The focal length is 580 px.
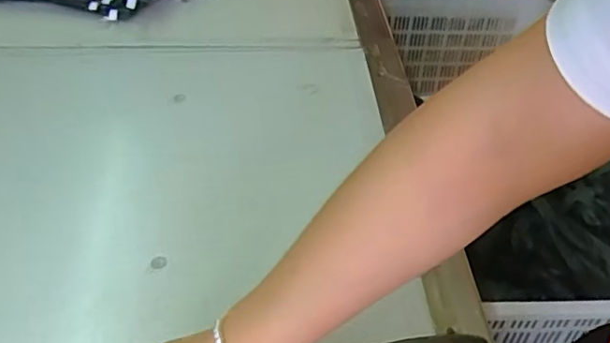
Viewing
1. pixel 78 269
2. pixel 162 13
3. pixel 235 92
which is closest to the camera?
pixel 78 269

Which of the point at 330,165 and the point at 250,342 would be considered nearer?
the point at 250,342

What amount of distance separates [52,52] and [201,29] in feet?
0.66

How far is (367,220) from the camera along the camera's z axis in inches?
12.67

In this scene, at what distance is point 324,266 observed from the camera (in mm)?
328

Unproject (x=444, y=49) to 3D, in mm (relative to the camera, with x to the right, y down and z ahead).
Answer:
(469, -409, 1908)

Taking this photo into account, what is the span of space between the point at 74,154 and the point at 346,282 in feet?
1.29

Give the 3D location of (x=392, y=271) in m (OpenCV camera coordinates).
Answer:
(0.050, 0.057, 0.331)

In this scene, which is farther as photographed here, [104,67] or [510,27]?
[510,27]

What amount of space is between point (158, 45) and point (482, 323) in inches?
20.90

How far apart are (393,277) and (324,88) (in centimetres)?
44.1

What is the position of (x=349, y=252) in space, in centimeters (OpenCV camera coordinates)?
(2.5, 4.5, 32.6)

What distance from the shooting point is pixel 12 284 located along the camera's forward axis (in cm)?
51.4

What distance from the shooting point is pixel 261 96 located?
71.3 centimetres

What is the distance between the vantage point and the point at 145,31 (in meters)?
0.79

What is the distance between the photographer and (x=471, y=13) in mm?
1854

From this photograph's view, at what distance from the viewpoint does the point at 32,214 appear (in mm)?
558

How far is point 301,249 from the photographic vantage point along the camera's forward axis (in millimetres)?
336

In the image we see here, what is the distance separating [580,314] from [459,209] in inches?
33.09

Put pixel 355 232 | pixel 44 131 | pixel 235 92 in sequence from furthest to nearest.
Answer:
1. pixel 235 92
2. pixel 44 131
3. pixel 355 232

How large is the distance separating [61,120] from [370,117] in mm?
355

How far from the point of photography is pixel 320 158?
0.67 m

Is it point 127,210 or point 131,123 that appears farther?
point 131,123
